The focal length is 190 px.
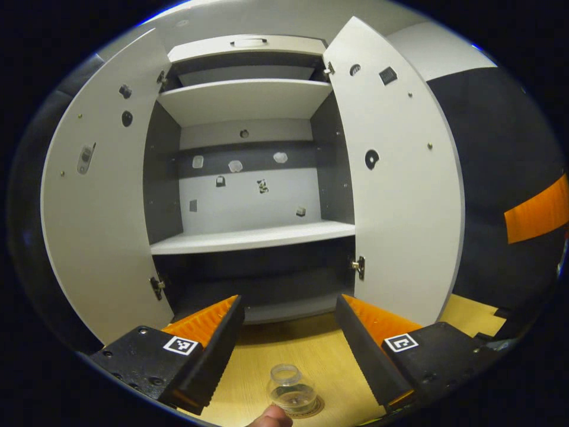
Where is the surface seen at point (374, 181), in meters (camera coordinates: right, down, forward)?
(0.160, -0.066, 0.307)

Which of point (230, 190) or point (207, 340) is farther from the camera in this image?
point (230, 190)

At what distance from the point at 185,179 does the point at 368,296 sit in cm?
64.8

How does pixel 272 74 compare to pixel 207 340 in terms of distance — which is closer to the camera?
pixel 207 340

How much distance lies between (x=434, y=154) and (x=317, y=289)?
43.6 cm

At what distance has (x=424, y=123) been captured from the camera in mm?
170

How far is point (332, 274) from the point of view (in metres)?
0.534

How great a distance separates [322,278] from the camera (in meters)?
0.521

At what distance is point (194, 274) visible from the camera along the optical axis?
557mm

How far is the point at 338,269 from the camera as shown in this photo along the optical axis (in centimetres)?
51.3

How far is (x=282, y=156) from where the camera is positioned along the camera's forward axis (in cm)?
62.9

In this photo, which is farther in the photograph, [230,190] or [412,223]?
[230,190]

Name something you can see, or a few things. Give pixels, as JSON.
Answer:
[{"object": "small clear bottle", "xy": [291, 390]}, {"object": "grey cabinet", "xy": [253, 237]}, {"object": "round coaster", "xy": [311, 409]}]

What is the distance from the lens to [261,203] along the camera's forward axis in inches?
24.58

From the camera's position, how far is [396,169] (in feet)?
0.812

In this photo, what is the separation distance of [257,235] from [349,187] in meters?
0.254

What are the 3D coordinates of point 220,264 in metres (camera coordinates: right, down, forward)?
(-0.211, 0.187, 0.574)

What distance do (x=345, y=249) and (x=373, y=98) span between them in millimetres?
395
